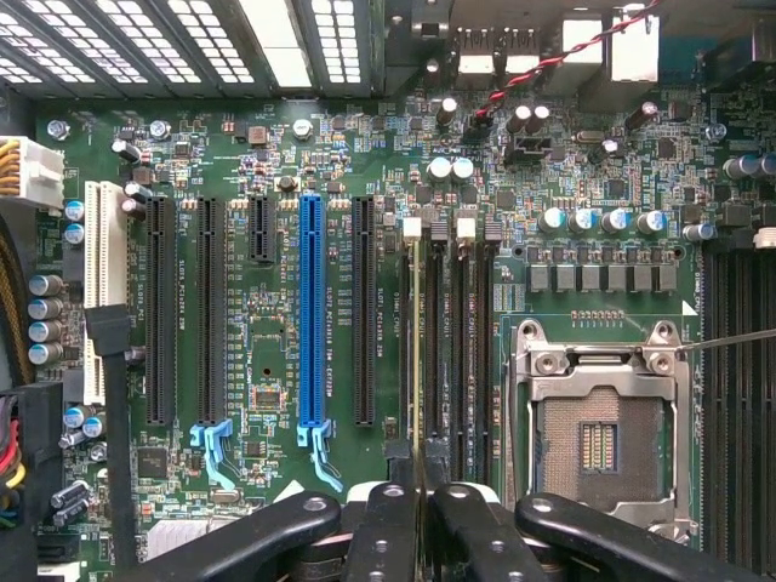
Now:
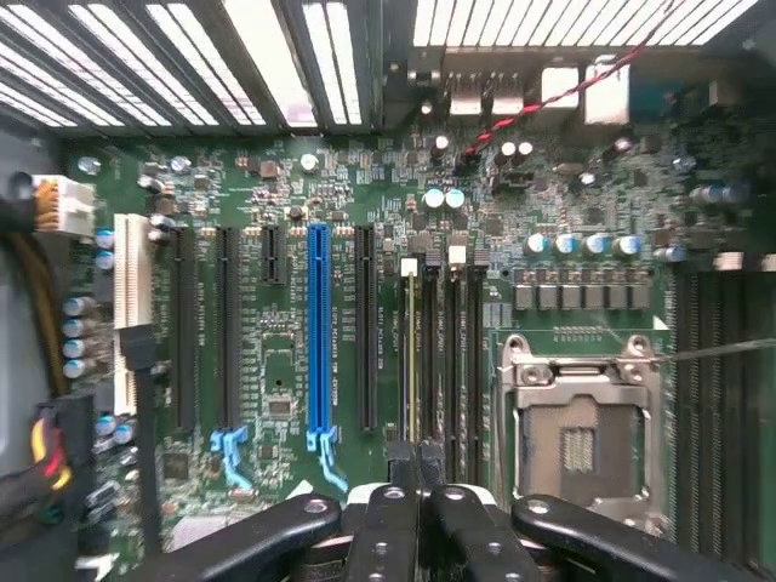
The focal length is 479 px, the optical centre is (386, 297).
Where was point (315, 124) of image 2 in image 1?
[310, 84]
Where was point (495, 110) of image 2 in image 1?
[508, 69]
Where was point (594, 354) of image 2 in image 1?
[616, 341]
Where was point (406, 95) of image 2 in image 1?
[410, 56]
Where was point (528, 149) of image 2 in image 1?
[544, 114]
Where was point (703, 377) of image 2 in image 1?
[737, 368]
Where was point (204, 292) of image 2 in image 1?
[185, 271]
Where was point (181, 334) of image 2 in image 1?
[158, 316]
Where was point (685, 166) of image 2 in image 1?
[716, 136]
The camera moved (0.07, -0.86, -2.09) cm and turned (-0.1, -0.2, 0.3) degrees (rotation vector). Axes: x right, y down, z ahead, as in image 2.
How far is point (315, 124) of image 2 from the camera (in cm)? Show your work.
Match in image 1: (310, 84)
Lens distortion: small
Without the rotation = (310, 84) rotated by (0.1, 0.2, -0.3) degrees = (311, 84)
Parallax in y = 84 - 124 = -40 px
Pixels from centre = 84 - 297 = -213 px
Depth = (focal length * move down - pixels from centre * move ahead) / parallax = (479 * (-0.86) - (-213) * (-2.09)) / (-40) = (-411.94 - 445.17) / (-40) = -857.11 / (-40) = 21.4 cm
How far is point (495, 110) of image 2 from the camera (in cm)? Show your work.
Match in image 1: (508, 69)
Lens distortion: small
Without the rotation = (508, 69) rotated by (0.1, 0.2, -0.3) degrees = (509, 67)
Parallax in y = 67 - 110 = -43 px
Pixels from centre = 67 - 297 = -230 px
Depth = (focal length * move down - pixels from centre * move ahead) / parallax = (479 * (-0.86) - (-230) * (-2.09)) / (-43) = (-411.94 - 480.7) / (-43) = -892.64 / (-43) = 20.8 cm
